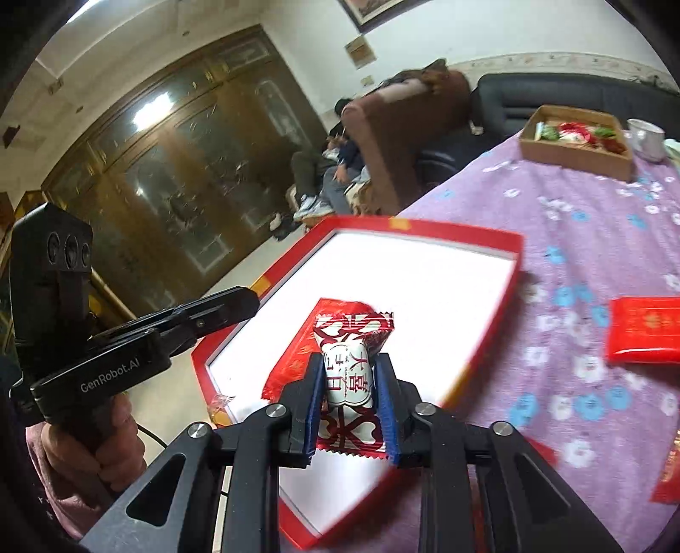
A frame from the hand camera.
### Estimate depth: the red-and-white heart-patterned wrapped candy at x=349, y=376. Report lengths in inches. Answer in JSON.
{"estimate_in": 4.2}

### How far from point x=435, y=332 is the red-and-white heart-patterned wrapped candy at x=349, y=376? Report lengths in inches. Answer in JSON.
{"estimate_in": 3.9}

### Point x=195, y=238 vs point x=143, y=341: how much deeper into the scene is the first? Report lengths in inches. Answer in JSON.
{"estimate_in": 92.8}

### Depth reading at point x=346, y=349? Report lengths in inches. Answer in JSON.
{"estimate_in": 4.5}

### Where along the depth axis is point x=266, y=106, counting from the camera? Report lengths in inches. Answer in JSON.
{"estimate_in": 90.2}

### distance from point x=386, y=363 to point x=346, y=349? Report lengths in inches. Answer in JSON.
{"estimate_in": 0.7}

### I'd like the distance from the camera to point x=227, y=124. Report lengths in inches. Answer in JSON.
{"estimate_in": 85.2}

